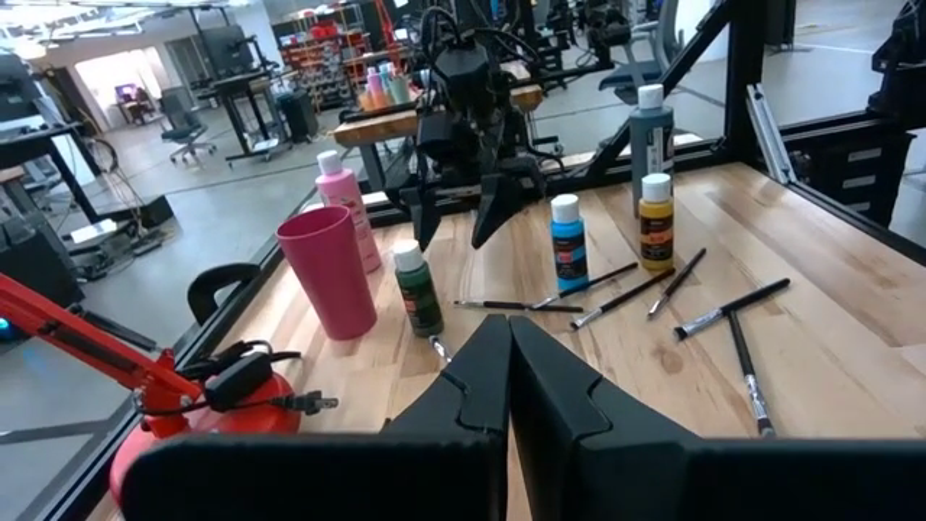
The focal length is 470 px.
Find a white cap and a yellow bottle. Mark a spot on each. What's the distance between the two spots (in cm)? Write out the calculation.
White cap: pixel (565, 204), depth ≈ 46.4 cm
Yellow bottle: pixel (657, 207), depth ≈ 47.8 cm
Offset across the image ≈ 9.8 cm
Depth offset = 47.8 − 46.4 = 1.4 cm
Distance = √(offset across the image² + depth offset²) = √(9.8² + 1.4²) = 9.9 cm
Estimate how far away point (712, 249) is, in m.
0.519
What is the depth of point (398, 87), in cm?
186.2
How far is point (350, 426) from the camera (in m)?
0.394
